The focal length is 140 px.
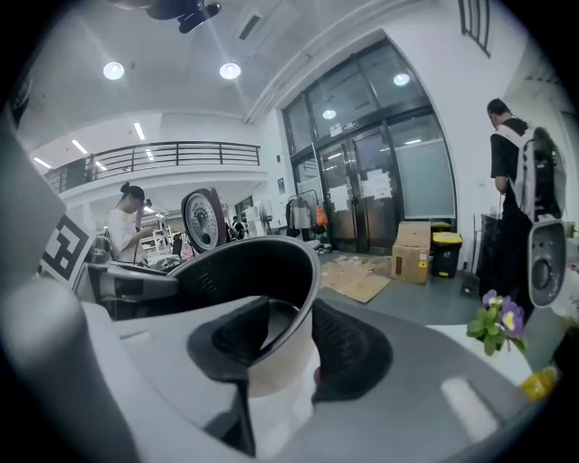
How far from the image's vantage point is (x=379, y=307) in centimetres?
117.7

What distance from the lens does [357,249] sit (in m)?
2.791

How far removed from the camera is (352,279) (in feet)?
5.925

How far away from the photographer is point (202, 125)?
10.196ft

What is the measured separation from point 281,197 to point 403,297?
3645 millimetres

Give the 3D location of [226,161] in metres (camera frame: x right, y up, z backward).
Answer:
(-1.985, 2.209, -3.718)

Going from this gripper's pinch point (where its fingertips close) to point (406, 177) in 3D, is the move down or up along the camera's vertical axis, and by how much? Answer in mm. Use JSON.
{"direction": "up", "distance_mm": 986}

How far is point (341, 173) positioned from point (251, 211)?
339.4 cm

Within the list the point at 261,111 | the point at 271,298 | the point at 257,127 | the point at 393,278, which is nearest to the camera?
the point at 271,298

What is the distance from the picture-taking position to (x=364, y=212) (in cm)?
253.8

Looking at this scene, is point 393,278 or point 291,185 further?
point 291,185

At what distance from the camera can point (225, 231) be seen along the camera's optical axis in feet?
1.534

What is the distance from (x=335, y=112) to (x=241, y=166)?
291.2cm

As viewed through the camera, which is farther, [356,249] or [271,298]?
[356,249]

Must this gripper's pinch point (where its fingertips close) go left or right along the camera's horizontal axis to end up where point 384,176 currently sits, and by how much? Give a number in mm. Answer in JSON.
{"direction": "right", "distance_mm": 1695}

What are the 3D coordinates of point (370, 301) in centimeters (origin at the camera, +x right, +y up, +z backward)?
(87.5, -75.8, -129.2)

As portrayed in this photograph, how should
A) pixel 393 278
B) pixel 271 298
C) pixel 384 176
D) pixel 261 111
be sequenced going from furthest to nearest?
pixel 261 111, pixel 384 176, pixel 393 278, pixel 271 298

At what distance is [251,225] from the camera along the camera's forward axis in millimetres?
4972

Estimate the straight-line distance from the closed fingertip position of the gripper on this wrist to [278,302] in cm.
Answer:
9.0

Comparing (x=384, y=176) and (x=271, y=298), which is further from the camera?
(x=384, y=176)

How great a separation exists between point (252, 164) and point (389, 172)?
3.998 meters

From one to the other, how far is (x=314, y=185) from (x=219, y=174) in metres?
2.640

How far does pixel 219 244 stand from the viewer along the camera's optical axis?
1.519 feet

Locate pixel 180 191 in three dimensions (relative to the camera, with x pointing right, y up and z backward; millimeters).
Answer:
(-3274, 1236, -3318)

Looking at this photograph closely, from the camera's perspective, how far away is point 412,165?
169.0 cm

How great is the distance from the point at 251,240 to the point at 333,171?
315.6 cm

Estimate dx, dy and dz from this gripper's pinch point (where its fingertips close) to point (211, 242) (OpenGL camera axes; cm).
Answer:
(-31.0, 1.3, -39.2)
